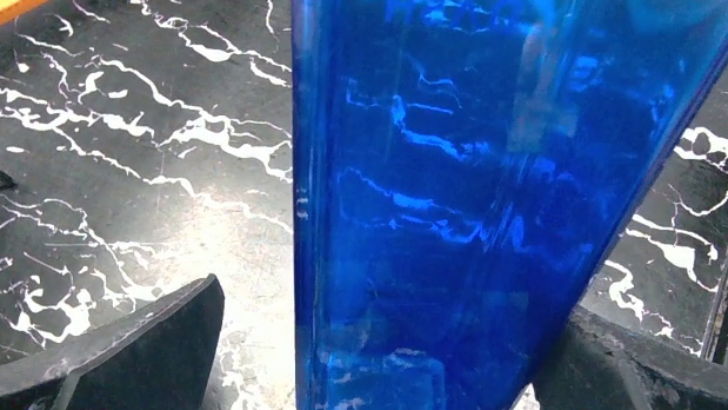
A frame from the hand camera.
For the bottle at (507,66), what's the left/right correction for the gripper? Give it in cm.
It's 2.0 centimeters right.
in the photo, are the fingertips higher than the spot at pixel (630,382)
Yes.
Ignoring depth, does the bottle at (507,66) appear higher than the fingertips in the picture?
Yes.
